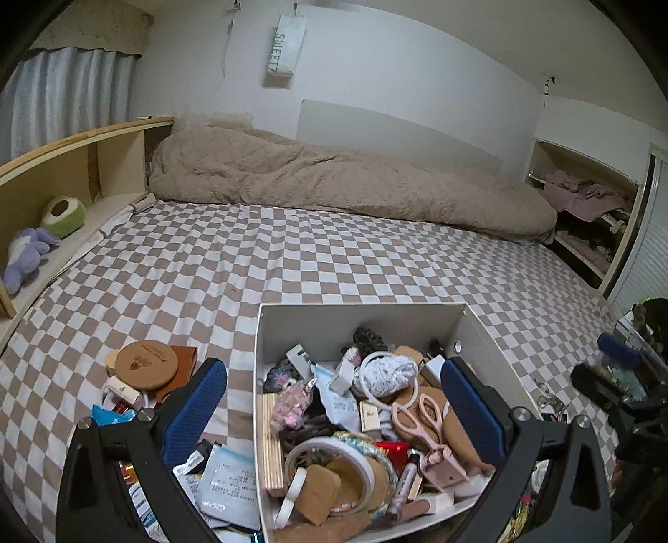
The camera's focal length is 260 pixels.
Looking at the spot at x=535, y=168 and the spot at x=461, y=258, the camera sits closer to the spot at x=461, y=258.
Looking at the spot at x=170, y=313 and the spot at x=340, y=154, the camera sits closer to the spot at x=170, y=313.
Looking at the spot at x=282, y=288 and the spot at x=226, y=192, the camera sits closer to the spot at x=282, y=288.
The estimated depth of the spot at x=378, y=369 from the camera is 29.0 centimeters.
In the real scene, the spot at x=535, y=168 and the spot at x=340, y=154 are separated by 130.1 centimeters, point to point.
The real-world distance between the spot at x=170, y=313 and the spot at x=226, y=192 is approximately 54.3 centimeters.
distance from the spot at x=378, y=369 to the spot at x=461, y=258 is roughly 63.5 centimeters
